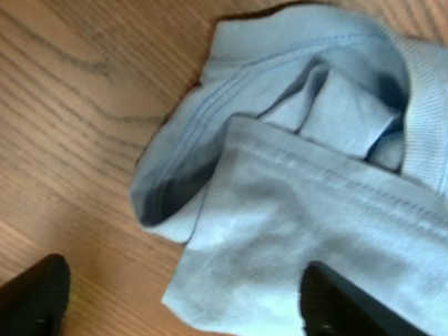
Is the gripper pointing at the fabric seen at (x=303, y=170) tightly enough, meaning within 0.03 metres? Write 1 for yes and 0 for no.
0

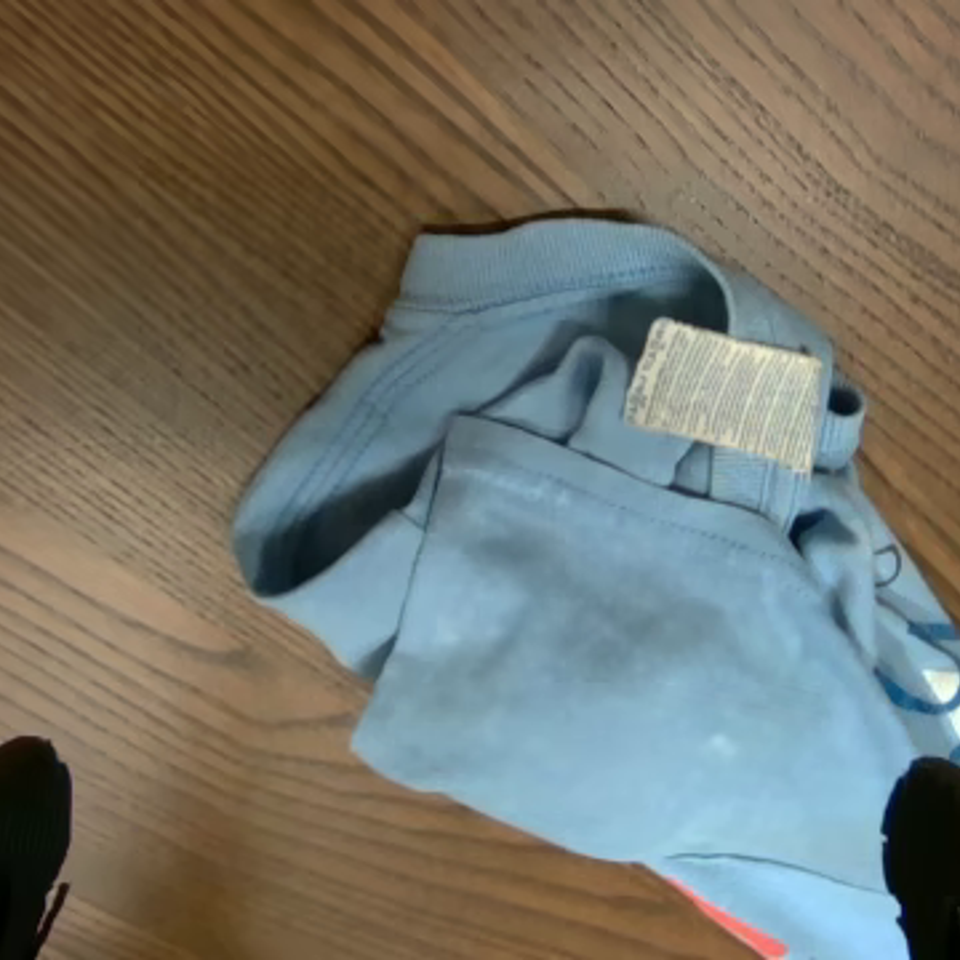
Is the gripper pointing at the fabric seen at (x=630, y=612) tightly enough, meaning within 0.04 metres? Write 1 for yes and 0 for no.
0

